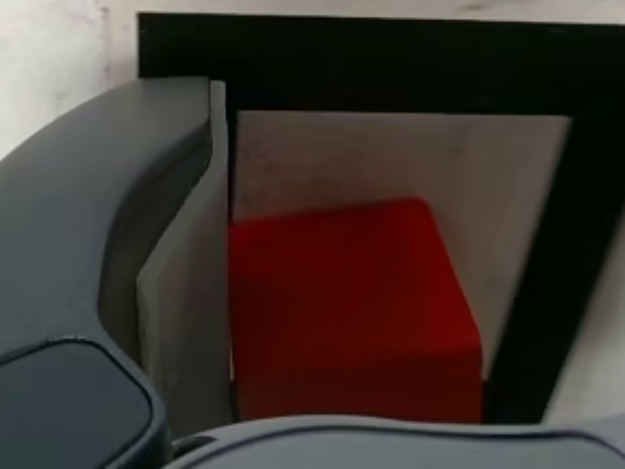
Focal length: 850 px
Prompt: Give me the range from the camera to the spot at column 396, row 100. [cm] A rough figure will do. Just the number.
Response: 16

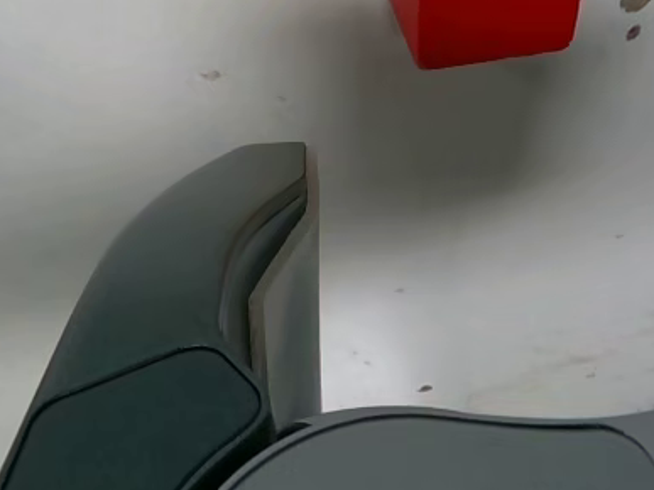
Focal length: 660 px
Prompt: Give me the range from the camera to the spot at column 550, row 185. [cm] A rough figure will do. Just the number.
Response: 27

